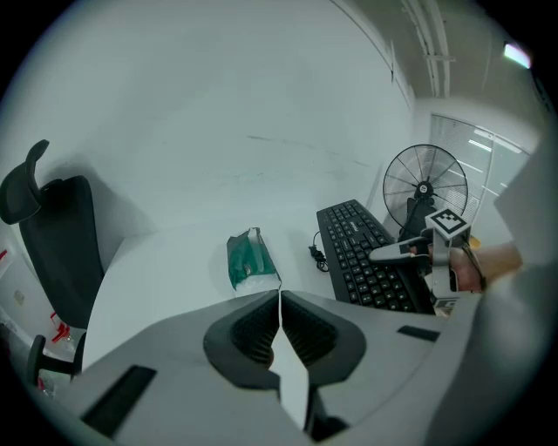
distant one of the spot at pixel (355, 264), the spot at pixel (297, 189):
spot at pixel (297, 189)
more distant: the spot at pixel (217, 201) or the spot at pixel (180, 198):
spot at pixel (217, 201)
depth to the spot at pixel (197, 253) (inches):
13.3
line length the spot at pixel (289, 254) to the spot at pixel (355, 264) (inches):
9.7
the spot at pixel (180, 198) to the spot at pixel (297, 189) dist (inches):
19.2
